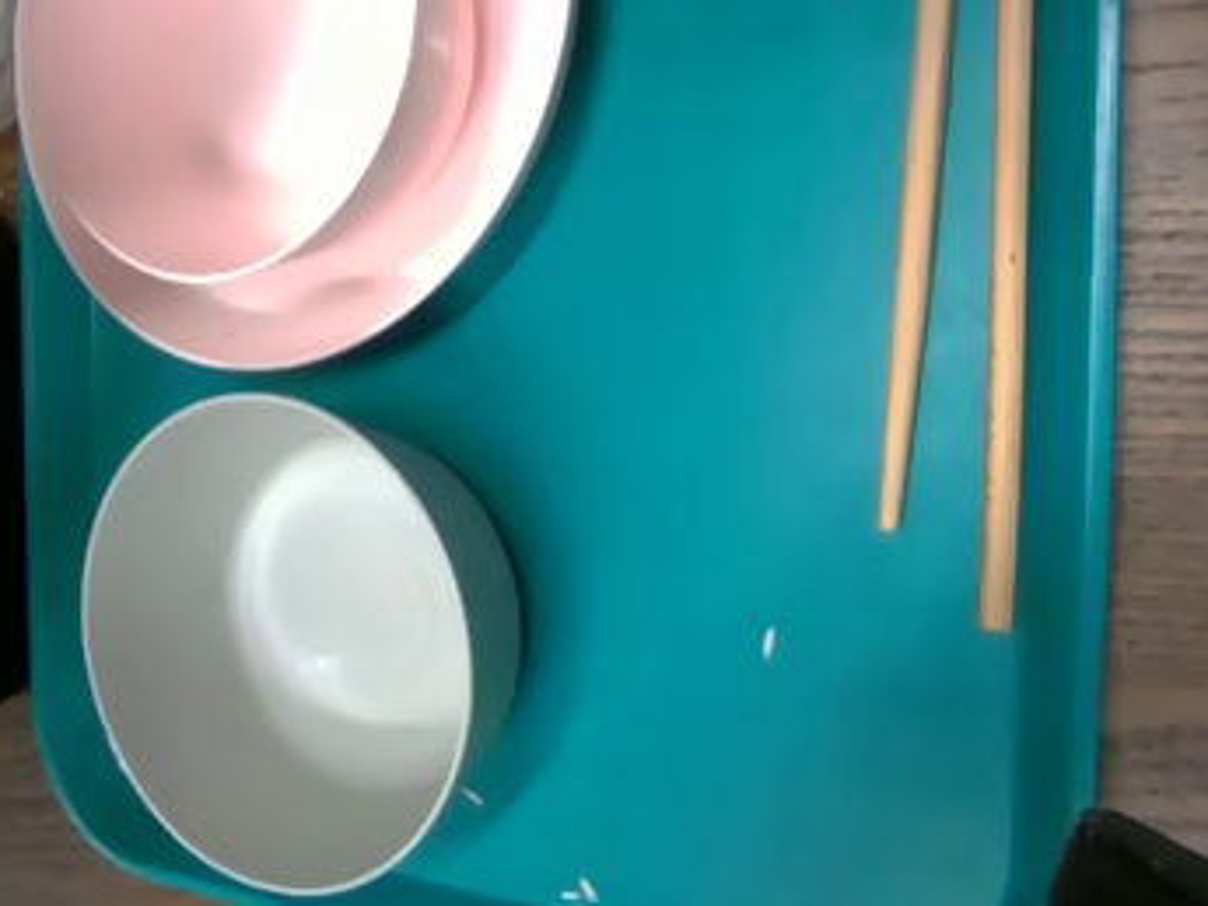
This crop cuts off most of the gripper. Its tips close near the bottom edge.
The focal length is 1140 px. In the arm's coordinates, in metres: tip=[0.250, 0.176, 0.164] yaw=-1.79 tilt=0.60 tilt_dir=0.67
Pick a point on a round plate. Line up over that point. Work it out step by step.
Round plate: pixel (498, 40)
Going straight down, the gripper lands at: (881, 573)
Gap right in the picture ≈ -0.087 m
Gap up in the picture ≈ 0.121 m
Picture right, in the arm's axes = (cos(yaw), sin(yaw)) = (cos(-1.79), sin(-1.79)) = (-0.217, -0.976)
Picture up, in the arm's axes = (-sin(yaw), cos(yaw)) = (0.976, -0.217)
Move = gap right × picture right + gap up × picture up = -0.087 × (-0.217, -0.976) + 0.121 × (0.976, -0.217) = (0.137, 0.059) m
Goal = tip + move = (0.250, 0.176) + (0.137, 0.059) = (0.387, 0.235) m
Length of the move = √(0.137² + 0.059²) = 0.149 m
Lined up before the move (within 0.02 m)? 0.149 ≥ 0.02, so no
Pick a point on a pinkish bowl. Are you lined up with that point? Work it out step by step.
Pinkish bowl: pixel (218, 47)
Going straight down, the gripper lands at: (881, 573)
Gap right in the picture ≈ -0.180 m
Gap up in the picture ≈ 0.133 m
Picture right, in the arm's axes = (cos(yaw), sin(yaw)) = (cos(-1.79), sin(-1.79)) = (-0.217, -0.976)
Picture up, in the arm's axes = (-sin(yaw), cos(yaw)) = (0.976, -0.217)
Move = gap right × picture right + gap up × picture up = -0.180 × (-0.217, -0.976) + 0.133 × (0.976, -0.217) = (0.169, 0.147) m
Goal = tip + move = (0.250, 0.176) + (0.169, 0.147) = (0.419, 0.323) m
Length of the move = √(0.169² + 0.147²) = 0.224 m
Lined up (within 0.02 m)? 0.224 ≥ 0.02, so no
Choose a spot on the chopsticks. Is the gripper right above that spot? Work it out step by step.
Chopsticks: pixel (1010, 187)
Going straight down, the gripper lands at: (881, 573)
Gap right in the picture ≈ 0.024 m
Gap up in the picture ≈ 0.080 m
Picture right, in the arm's axes = (cos(yaw), sin(yaw)) = (cos(-1.79), sin(-1.79)) = (-0.217, -0.976)
Picture up, in the arm's axes = (-sin(yaw), cos(yaw)) = (0.976, -0.217)
Move = gap right × picture right + gap up × picture up = 0.024 × (-0.217, -0.976) + 0.080 × (0.976, -0.217) = (0.073, -0.041) m
Goal = tip + move = (0.250, 0.176) + (0.073, -0.041) = (0.323, 0.135) m
Length of the move = √(0.073² + (-0.041)²) = 0.084 m
Lined up (within 0.02 m)? 0.084 ≥ 0.02, so no
